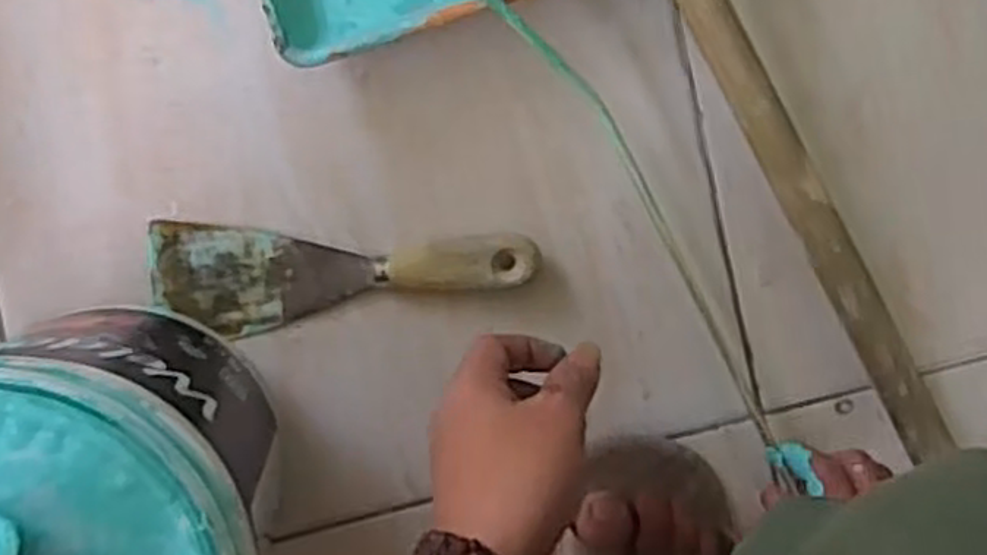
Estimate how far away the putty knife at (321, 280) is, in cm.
52.7
